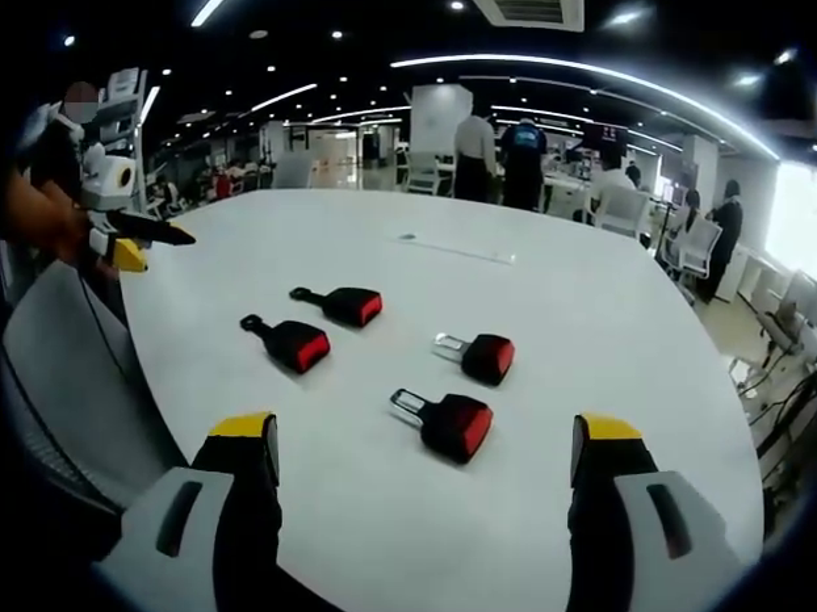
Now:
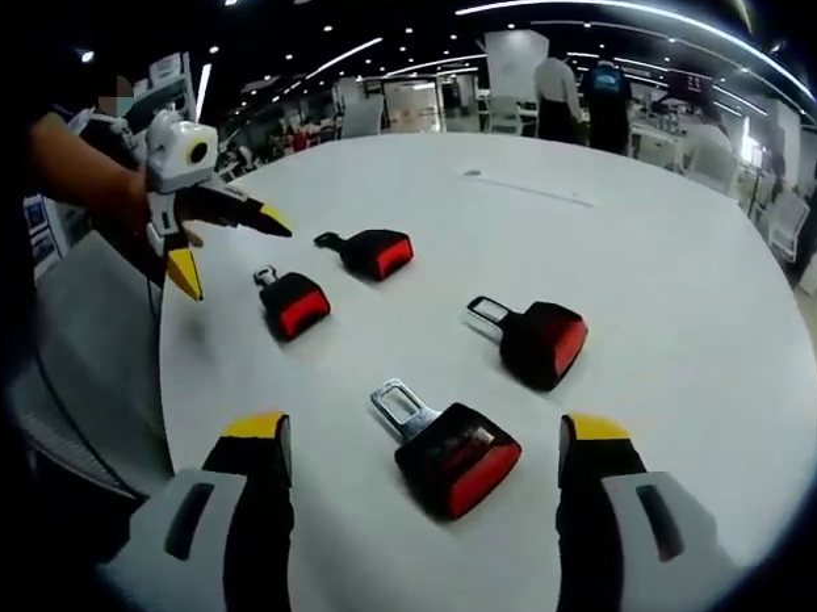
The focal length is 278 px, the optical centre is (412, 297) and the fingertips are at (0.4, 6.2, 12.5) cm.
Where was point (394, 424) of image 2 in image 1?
[411, 413]
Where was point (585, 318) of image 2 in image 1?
[512, 340]
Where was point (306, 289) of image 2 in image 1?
[313, 334]
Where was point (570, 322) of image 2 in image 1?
[503, 344]
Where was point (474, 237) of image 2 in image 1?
[422, 293]
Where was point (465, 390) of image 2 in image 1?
[446, 390]
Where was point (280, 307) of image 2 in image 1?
[295, 348]
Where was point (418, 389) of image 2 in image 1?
[415, 393]
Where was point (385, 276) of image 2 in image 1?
[365, 324]
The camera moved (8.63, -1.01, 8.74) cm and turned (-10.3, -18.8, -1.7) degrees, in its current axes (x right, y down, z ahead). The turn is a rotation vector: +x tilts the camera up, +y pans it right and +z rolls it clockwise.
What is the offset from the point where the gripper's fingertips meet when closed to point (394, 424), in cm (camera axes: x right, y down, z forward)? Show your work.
Same point in image 1: (411, 413)
Lens distortion: small
Without the rotation = (411, 413) rotated by (10.3, 18.8, 1.7) degrees = (500, 363)
Disparity in x = 500 − 394 = 106 px
Pixels from centre = 500 − 412 = 88 px
Depth = (focal length × move right − pixels from centre × move ahead) / disparity = (278 × 8.63 − 88 × 8.74) / 106 = (2399.14 − 769.12) / 106 = 1630.02 / 106 = 15.4 cm
Right of the camera ≈ -1.1 cm
Down from the camera ≈ 7.6 cm
Offset = (right, down, depth) − fingertips = (-1.1, 7.6, 15.4) − (0.4, 6.2, 12.5) = (-1.5, 1.4, 2.9) cm
Would the fingertips close on that exact spot? no
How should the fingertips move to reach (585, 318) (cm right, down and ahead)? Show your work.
Same point in image 1: (512, 340)
Lens distortion: too large to triangulate
Depth by eye ≈ 20.4 cm
Right of the camera ≈ 14.7 cm
Down from the camera ≈ 1.8 cm
Offset = (right, down, depth) − fingertips = (14.7, 1.8, 20.4) − (0.4, 6.2, 12.5) = (14.3, -4.4, 7.9) cm
Would the fingertips close on that exact spot? no
